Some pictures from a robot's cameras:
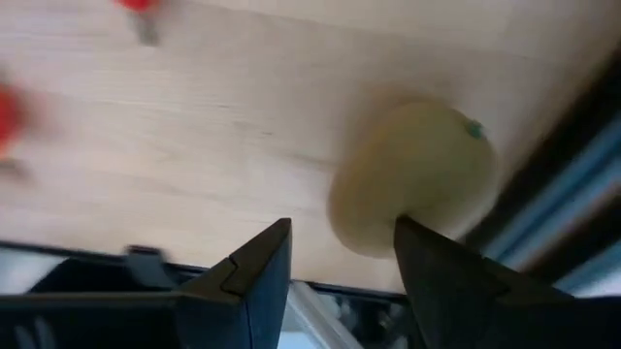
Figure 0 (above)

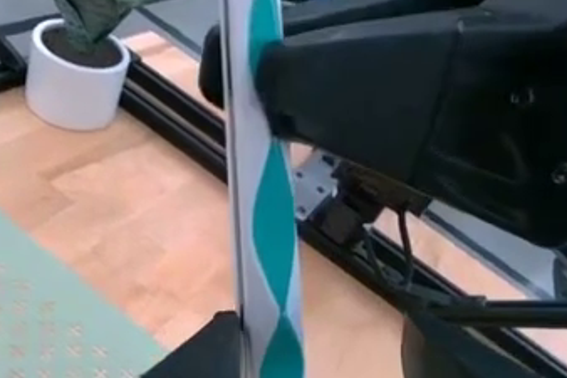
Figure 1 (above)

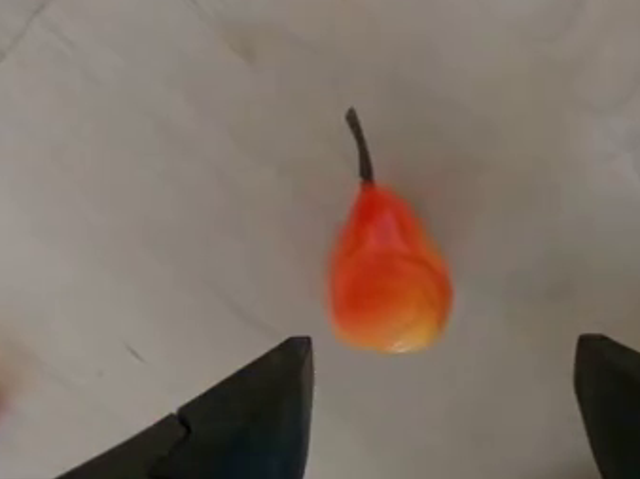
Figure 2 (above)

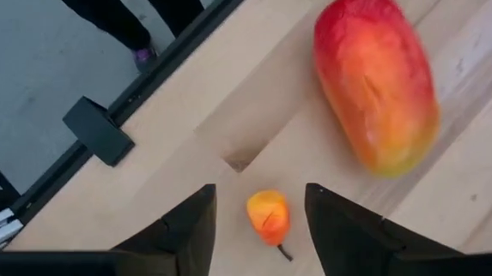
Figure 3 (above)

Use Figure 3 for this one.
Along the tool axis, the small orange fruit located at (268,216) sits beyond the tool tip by 1.8 inches.
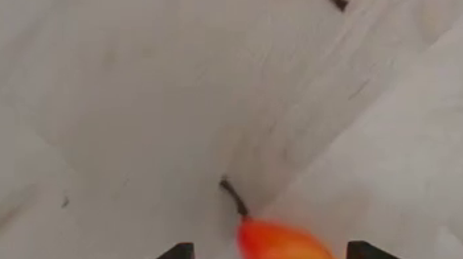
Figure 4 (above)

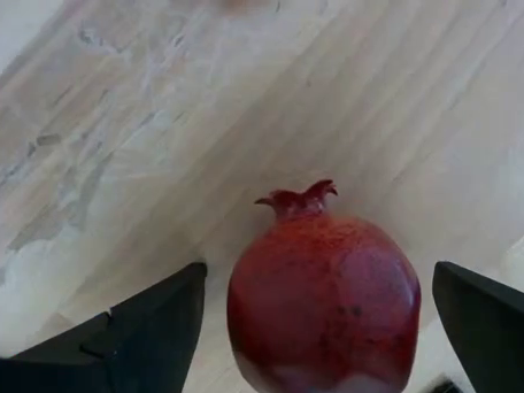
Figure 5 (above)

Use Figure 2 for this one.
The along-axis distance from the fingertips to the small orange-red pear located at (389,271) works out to 1.0 inches.
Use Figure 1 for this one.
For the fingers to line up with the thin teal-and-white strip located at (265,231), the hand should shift 0.4 inches to the left.
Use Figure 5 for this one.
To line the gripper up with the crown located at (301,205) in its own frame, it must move 1.0 inches up.
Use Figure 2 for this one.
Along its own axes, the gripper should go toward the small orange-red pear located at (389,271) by 0.4 inches to the left and 0.3 inches up.
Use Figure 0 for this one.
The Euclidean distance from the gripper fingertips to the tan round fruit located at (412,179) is 1.1 inches.
